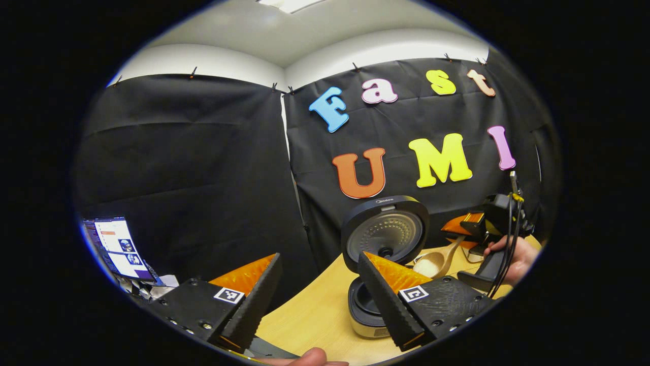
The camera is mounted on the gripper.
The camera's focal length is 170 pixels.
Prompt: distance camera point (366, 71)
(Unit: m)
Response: 0.865

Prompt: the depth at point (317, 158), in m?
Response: 1.018

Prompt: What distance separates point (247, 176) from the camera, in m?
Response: 0.796

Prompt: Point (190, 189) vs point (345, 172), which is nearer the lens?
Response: point (190, 189)

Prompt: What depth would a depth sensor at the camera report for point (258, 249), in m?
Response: 0.768

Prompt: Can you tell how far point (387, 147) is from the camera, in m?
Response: 0.847

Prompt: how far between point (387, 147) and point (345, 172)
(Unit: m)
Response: 0.296

